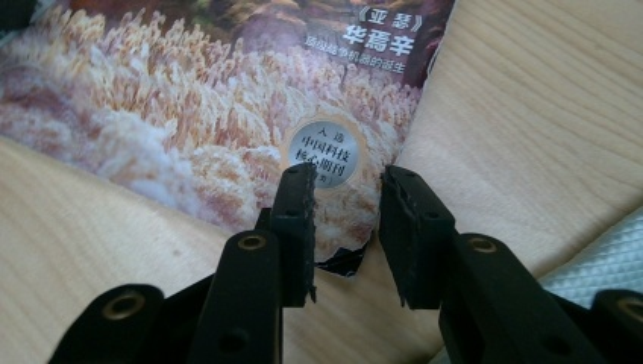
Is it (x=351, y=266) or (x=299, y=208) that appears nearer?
(x=299, y=208)

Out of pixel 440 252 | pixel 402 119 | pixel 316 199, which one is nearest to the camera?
pixel 440 252

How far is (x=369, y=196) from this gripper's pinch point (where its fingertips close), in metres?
0.011

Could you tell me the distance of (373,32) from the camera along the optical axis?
4.83 inches

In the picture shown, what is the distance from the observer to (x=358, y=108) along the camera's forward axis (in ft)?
0.390

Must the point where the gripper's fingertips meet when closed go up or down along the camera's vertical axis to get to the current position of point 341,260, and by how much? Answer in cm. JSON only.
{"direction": "down", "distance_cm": 2.0}

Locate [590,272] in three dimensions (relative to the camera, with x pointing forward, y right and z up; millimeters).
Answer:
(104, 86, -29)

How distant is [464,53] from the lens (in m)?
0.127

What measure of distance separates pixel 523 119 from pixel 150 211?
142 mm

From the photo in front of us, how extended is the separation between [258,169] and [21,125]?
9.6 centimetres

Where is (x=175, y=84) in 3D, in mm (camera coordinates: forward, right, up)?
(121, -54, 36)

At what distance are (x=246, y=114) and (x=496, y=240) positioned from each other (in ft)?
0.292

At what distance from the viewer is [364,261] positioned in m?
0.114

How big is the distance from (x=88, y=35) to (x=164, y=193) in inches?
2.70

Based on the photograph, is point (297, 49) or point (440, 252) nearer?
point (440, 252)

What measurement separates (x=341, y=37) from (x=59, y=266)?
132mm

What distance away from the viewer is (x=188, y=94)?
0.394 feet

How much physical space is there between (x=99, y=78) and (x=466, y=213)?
14.4cm

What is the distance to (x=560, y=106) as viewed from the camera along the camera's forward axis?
0.401 ft

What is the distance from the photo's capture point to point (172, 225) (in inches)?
4.67

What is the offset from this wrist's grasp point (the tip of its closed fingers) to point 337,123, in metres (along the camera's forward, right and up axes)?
(0.006, -0.003, 0.027)

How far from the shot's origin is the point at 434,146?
12.1 centimetres

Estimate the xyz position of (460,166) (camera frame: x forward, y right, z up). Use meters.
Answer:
(0.119, 0.050, 0.006)

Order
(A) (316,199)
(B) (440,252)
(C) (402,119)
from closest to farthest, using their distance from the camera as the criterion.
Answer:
(B) (440,252)
(A) (316,199)
(C) (402,119)

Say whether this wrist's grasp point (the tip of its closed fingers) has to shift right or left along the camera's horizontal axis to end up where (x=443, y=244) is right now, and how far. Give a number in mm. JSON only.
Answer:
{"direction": "right", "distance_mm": 19}

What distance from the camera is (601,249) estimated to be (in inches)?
4.21
